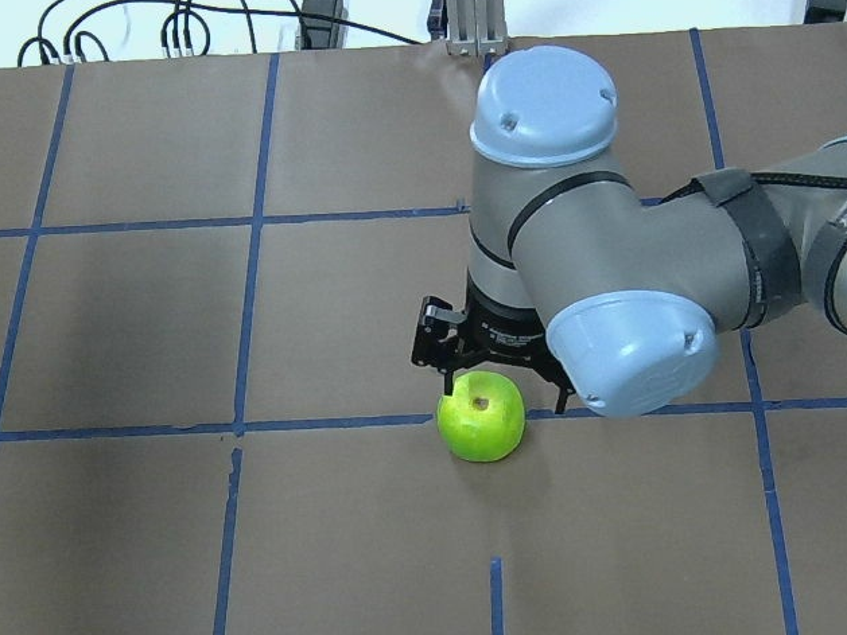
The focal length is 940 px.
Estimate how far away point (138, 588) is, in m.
0.833
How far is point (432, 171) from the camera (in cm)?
100.4
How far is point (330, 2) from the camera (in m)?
1.209
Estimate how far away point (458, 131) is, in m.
1.030
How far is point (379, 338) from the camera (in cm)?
92.5
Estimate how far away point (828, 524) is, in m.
0.827
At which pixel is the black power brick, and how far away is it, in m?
(317, 34), 1.168 m
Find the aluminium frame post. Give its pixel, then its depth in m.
(476, 20), 1.026 m
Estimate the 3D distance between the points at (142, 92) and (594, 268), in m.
0.823
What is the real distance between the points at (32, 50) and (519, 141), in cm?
96.4
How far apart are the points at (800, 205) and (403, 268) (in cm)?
53.8
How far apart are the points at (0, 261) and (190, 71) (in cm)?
30.9
